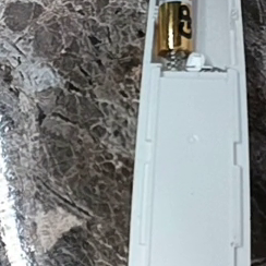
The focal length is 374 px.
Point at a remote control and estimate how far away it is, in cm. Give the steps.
Location: (188, 179)
Endpoints: (135, 153), (249, 154)
Size in the image = sqrt((249 - 135)^2 + (154 - 153)^2) = 114 px
Real size ≈ 2.8 cm
Distance from the camera = focal length * real size / size in the image = 374 * 2.8 / 114 = 9.2 cm
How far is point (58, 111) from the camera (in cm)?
12.2
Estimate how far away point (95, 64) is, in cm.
12.9
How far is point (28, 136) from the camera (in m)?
0.118
